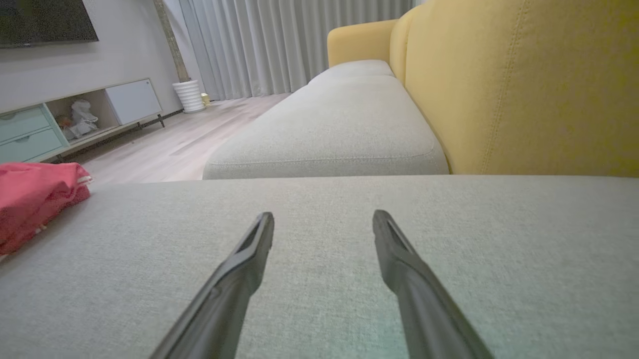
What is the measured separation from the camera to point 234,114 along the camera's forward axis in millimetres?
2703

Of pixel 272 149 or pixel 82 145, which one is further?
pixel 82 145

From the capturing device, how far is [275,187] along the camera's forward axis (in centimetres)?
32.9

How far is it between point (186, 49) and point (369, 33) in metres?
2.56

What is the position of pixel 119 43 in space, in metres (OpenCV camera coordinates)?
(-2.053, -1.599, 2.413)

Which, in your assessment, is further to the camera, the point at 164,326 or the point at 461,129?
the point at 461,129

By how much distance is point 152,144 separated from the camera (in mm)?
2071

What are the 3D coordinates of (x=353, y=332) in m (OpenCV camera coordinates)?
(0.019, 0.079, 0.144)

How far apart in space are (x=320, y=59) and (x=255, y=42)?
0.91 meters

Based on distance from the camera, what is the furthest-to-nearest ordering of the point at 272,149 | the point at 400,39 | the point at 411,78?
the point at 400,39, the point at 411,78, the point at 272,149

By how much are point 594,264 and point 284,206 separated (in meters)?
0.26

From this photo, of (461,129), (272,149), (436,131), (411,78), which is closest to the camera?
(461,129)

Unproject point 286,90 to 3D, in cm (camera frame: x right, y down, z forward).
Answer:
(-49.1, -158.1, 356.6)

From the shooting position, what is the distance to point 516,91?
34.3 centimetres

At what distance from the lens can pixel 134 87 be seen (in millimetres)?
2223

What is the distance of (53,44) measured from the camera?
1834mm

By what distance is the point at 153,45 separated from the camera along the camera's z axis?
9.193ft

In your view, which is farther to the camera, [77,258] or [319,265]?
[77,258]

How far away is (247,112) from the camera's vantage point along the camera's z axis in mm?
2712

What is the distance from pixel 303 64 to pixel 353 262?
3697mm

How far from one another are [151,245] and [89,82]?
9.663 ft

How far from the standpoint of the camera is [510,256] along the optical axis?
18.0 cm

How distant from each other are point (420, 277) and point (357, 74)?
1.66 meters
